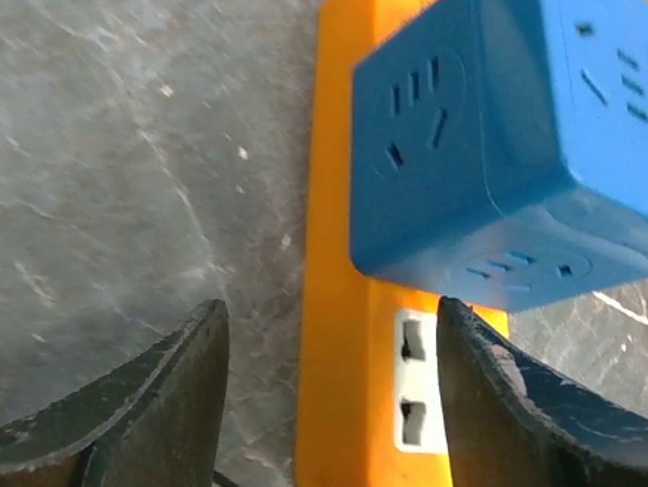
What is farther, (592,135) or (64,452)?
(592,135)

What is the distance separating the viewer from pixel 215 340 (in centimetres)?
12.6

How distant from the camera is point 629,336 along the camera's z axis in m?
0.27

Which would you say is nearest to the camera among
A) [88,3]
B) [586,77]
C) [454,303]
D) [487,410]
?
[487,410]

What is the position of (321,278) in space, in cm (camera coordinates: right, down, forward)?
(-0.1, 0.9, 16.8)

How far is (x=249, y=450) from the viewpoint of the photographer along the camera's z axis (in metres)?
0.16

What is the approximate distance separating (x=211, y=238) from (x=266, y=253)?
1.6 cm

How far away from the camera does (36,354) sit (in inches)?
5.38

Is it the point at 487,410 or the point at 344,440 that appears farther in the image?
the point at 344,440

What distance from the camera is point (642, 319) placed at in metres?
0.28

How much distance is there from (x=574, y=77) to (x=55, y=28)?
0.12 meters

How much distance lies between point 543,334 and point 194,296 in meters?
0.14

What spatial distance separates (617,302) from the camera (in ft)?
0.89

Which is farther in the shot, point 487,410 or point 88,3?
point 88,3

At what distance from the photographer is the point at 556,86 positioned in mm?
108

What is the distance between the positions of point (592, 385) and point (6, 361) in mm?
206

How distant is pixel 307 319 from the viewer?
16.9 cm

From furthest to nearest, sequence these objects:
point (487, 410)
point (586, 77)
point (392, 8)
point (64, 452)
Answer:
point (392, 8)
point (586, 77)
point (487, 410)
point (64, 452)

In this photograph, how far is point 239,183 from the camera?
0.576 feet

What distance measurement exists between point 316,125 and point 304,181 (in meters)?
0.02

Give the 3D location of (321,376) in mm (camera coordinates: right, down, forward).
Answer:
(-1, 33, 159)

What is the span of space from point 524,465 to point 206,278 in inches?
4.09

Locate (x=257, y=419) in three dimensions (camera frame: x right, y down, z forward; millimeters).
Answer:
(-17, 44, 162)
